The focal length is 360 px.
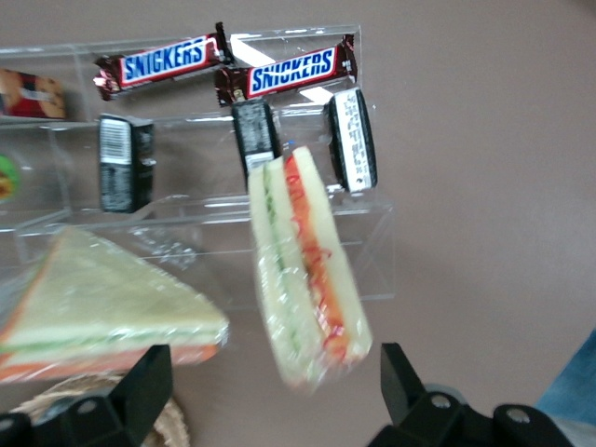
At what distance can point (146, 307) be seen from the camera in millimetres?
236

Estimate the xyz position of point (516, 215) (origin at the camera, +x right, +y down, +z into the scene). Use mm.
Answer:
(258, -10, 429)

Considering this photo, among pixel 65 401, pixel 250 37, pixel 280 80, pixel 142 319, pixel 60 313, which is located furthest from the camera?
pixel 65 401

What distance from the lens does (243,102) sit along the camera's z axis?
262 millimetres

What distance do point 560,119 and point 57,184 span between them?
1.906ft

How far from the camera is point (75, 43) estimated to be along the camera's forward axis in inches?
14.93

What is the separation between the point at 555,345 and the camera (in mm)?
467

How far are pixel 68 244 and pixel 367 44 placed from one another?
0.342 m

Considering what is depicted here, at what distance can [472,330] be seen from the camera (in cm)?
46.0

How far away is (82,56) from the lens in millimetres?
381

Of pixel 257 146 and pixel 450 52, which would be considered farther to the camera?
pixel 450 52

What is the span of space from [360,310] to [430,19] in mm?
343

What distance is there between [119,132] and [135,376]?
0.684 feet

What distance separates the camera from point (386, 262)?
0.438 metres

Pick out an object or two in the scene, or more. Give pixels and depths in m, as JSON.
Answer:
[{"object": "sandwich", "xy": [303, 270], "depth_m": 0.209}]

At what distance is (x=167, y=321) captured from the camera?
0.789ft

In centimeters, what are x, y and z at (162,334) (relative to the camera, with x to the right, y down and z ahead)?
(-9.3, 7.4, 23.8)

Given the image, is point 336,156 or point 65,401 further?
point 65,401
